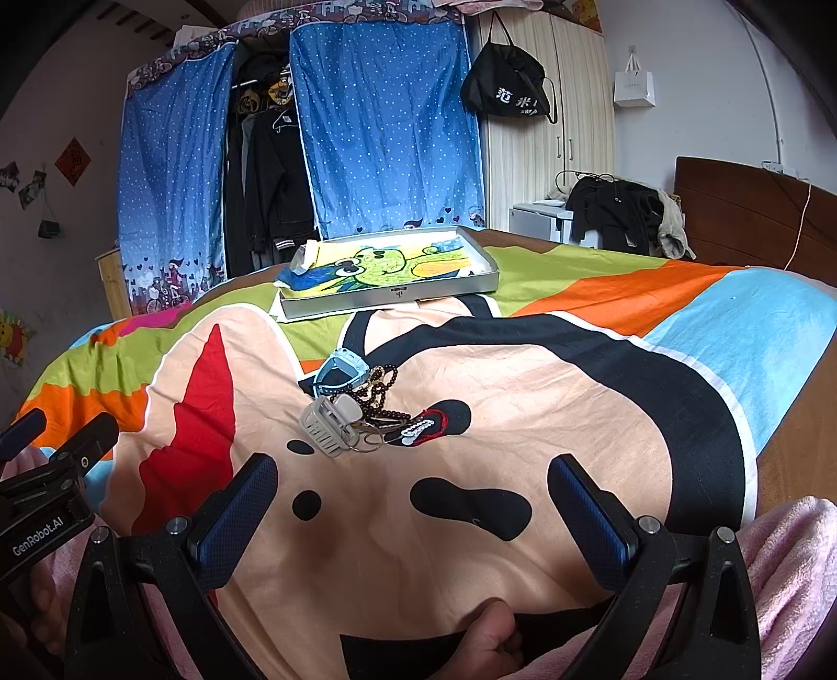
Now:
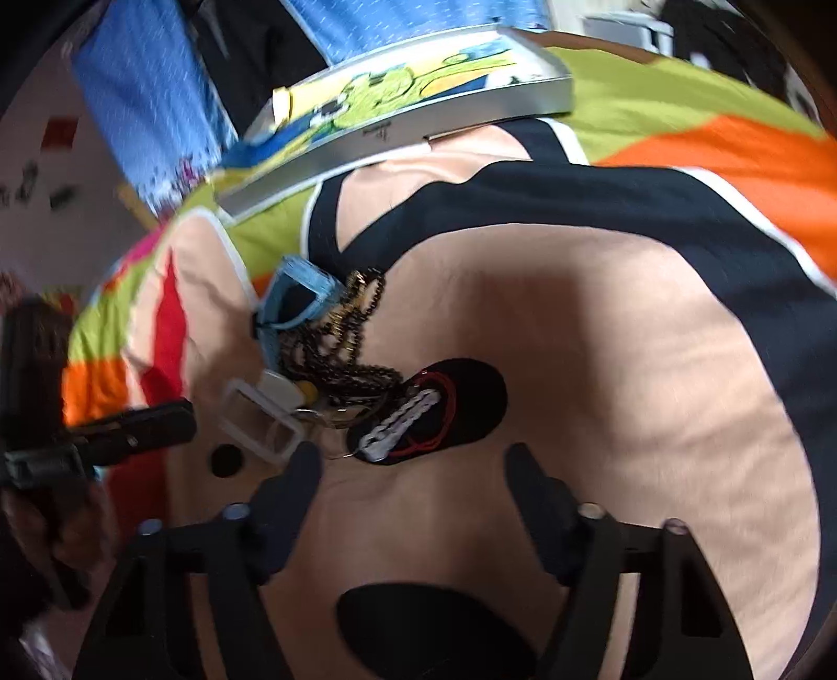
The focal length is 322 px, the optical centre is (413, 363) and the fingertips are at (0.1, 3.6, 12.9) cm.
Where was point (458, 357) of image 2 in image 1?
[446, 399]
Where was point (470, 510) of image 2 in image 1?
[466, 455]
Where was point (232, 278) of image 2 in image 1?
[280, 355]
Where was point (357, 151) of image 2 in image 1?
[378, 301]
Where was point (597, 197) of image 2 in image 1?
[506, 332]
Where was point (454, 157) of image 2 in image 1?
[433, 313]
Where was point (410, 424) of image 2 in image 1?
[423, 429]
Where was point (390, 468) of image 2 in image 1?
[414, 447]
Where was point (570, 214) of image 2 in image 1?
[493, 341]
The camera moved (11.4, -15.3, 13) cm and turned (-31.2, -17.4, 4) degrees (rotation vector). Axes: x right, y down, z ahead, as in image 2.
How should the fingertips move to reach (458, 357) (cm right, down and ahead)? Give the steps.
Match in image 1: (446, 399)
Lens distortion: small
Without the rotation = (446, 399) rotated by (31.2, 17.4, -4) degrees = (559, 200)
Shift in y = 200 − 357 = -157 px
Pixels from centre = 200 − 363 = -163 px
Depth = (focal length × move down − pixels from centre × move ahead) / shift = (322 × (-15.3) − (-163) × 13) / (-157) = (-4926.6 − (-2119)) / (-157) = -2807.6 / (-157) = 17.9 cm
Right of the camera = (x − centre x) × depth / focal length = (458 − 413) × 17.9 / 322 = 2.5 cm
Down from the camera = (y − centre y) × depth / focal length = (357 − 363) × 17.9 / 322 = -0.3 cm
From the fingertips = (right, down, depth) − fingertips = (2.5, -0.3, 17.9) − (0.1, 3.6, 12.9) = (2.4, -3.9, 5.0) cm
Between the fingers? no
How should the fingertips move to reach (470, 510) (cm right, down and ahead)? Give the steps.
Match in image 1: (466, 455)
Lens distortion: small
Without the rotation = (466, 455) rotated by (31.2, 17.4, -4) degrees = (578, 266)
Shift in y = 266 − 510 = -244 px
Pixels from centre = 266 − 363 = -97 px
Depth = (focal length × move down − pixels from centre × move ahead) / shift = (322 × (-15.3) − (-97) × 13) / (-244) = (-4926.6 − (-1261)) / (-244) = -3665.6 / (-244) = 15.0 cm
Right of the camera ≈ 2.9 cm
Down from the camera ≈ 7.4 cm
From the fingertips = (right, down, depth) − fingertips = (2.9, 7.4, 15.0) − (0.1, 3.6, 12.9) = (2.8, 3.8, 2.1) cm
Between the fingers? no
